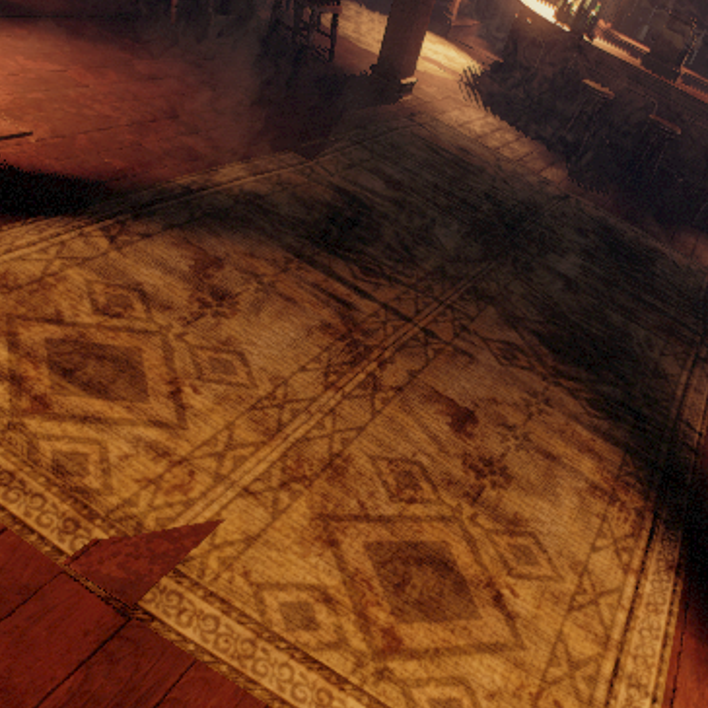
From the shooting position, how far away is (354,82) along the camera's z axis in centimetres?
668

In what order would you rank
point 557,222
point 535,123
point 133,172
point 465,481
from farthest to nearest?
point 535,123
point 557,222
point 133,172
point 465,481

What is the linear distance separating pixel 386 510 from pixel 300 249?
1.86m

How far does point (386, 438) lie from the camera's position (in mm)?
2755

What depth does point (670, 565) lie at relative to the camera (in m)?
2.56

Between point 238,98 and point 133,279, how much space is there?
2788 mm

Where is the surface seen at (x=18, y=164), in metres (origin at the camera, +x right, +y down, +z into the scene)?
(-1.72, -0.97, 3.76)

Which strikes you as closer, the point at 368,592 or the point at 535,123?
the point at 368,592

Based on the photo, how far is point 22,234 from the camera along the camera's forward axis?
3.25 metres

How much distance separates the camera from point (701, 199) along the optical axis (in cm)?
657

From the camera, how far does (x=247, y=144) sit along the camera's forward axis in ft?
15.7

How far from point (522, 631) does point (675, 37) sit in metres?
7.39

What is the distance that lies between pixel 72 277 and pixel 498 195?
3538 millimetres

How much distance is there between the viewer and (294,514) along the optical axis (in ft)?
7.65

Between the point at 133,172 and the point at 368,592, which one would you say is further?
the point at 133,172

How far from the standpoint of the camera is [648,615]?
231 cm

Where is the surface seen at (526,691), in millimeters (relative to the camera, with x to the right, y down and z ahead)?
(589, 1160, 1963)

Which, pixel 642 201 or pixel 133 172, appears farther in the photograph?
pixel 642 201

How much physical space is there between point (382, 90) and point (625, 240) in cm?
290

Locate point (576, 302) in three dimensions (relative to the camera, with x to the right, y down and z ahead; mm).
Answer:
(1584, -358, 4256)

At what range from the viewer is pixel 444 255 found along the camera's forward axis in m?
4.24

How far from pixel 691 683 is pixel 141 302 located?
286 cm

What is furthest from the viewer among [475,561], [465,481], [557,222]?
[557,222]
